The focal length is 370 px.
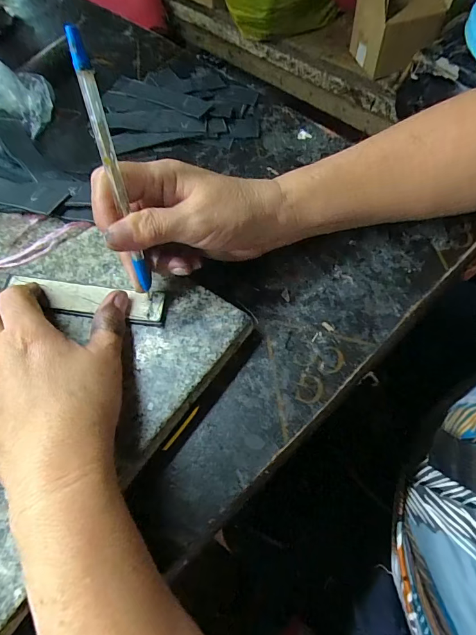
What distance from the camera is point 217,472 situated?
0.226 metres

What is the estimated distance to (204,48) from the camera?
1133mm

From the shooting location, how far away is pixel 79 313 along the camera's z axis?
10.38 inches

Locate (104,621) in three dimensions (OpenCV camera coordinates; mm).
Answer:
(-54, 123, 151)

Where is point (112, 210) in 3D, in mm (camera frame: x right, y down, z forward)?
(-74, -63, 220)

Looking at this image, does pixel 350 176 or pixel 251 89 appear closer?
pixel 350 176

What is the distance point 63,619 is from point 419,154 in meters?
0.317

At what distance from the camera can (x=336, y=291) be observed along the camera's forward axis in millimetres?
273

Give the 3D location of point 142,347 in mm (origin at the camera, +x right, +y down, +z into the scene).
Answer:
(-64, 20, 249)

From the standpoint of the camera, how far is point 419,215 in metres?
0.275

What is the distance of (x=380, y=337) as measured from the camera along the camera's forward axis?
25.4cm

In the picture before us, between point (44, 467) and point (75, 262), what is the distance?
0.542ft

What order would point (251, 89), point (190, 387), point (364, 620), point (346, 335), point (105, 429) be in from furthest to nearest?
point (251, 89) > point (364, 620) > point (346, 335) > point (190, 387) > point (105, 429)

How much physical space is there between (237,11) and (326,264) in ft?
2.934

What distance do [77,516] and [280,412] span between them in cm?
12.5

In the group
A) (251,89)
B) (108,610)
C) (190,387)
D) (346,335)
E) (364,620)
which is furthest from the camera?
(251,89)

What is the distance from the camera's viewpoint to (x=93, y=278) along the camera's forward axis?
0.280m

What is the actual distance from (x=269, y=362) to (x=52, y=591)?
16.3cm

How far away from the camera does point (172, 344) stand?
248 millimetres

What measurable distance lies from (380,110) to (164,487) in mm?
884

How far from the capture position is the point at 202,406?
0.244 meters

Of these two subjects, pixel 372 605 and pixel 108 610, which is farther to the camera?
pixel 372 605

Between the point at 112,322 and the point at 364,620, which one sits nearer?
the point at 112,322
